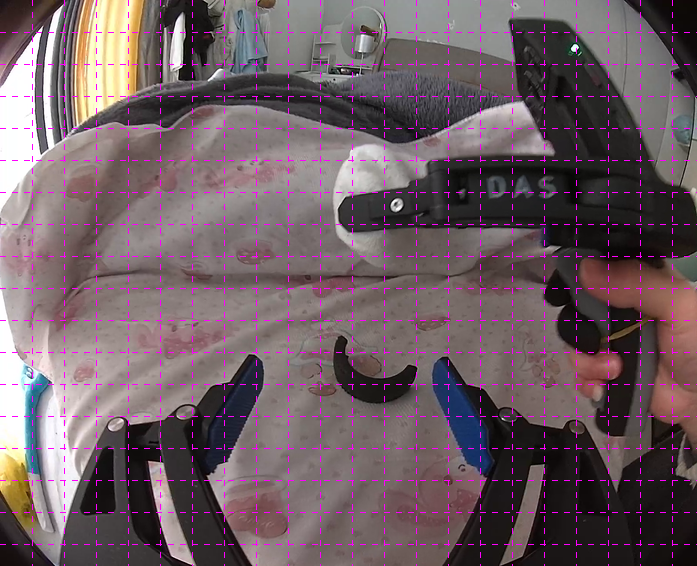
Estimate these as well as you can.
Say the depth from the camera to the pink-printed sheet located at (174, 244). About 18 cm from the camera.
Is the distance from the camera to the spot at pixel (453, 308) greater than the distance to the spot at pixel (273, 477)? Yes
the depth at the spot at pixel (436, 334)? The camera is 19 cm from the spot at pixel (436, 334).
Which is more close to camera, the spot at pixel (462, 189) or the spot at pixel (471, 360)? The spot at pixel (462, 189) is in front.
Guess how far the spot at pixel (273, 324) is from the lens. Its depth is about 17 cm.
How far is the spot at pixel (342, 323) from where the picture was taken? I'd say 19 cm.
